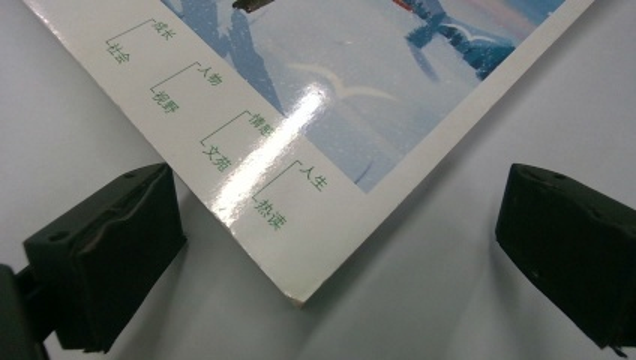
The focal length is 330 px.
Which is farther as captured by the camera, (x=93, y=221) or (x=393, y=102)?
(x=393, y=102)

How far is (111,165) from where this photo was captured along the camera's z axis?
11.8 cm

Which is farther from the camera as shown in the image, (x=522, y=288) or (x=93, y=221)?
(x=522, y=288)

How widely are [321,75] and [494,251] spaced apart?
83mm

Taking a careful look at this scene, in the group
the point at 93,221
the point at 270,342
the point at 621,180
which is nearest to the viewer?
the point at 93,221

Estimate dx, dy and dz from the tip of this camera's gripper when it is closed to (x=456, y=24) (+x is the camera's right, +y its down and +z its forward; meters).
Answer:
(0.045, -0.068, 0.012)

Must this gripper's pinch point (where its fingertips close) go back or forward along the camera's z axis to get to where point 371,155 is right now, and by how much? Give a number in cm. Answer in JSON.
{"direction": "back", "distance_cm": 2.0}

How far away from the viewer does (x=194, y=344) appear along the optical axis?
100 mm

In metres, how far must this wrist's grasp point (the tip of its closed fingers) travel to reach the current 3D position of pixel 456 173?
0.046

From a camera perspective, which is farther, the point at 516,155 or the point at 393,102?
the point at 516,155

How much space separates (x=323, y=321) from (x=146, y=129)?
7.9 centimetres

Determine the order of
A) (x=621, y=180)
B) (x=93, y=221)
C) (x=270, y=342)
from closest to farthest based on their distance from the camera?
(x=93, y=221), (x=270, y=342), (x=621, y=180)

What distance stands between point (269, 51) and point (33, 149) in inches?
3.72

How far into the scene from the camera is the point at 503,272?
0.349ft

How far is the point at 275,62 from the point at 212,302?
0.080 m

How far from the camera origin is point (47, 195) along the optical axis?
0.370 feet

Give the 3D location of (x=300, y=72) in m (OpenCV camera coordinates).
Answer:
(-0.005, -0.034, 0.104)

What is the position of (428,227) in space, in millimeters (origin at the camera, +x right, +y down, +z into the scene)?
(40, 17, 116)

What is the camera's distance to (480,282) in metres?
0.110

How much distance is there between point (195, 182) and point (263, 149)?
2.0 centimetres

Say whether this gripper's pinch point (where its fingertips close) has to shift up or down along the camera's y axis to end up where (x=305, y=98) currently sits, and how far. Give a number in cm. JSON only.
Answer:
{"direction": "up", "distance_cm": 3.2}

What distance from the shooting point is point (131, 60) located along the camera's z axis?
100 mm

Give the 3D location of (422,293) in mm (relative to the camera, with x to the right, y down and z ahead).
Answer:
(35, 38, 108)

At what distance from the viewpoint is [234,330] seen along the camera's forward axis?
4.01 inches

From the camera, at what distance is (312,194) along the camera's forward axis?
88mm

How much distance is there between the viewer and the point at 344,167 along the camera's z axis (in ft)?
0.301

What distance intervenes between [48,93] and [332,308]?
136mm
